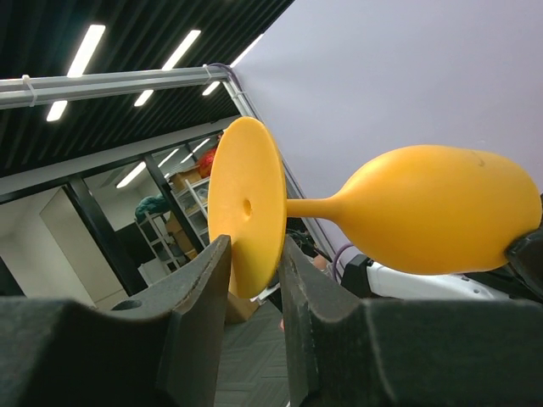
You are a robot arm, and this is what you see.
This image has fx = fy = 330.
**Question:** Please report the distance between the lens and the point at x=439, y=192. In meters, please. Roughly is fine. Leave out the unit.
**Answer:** 0.16

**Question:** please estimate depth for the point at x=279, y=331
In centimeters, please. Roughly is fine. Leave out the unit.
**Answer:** 320

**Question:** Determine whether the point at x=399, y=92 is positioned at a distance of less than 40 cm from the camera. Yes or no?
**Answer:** No.

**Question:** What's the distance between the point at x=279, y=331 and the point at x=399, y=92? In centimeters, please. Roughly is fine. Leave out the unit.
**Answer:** 293

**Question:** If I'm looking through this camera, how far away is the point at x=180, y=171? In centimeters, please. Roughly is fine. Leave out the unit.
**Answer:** 456

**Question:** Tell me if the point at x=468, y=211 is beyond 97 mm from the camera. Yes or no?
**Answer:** Yes.

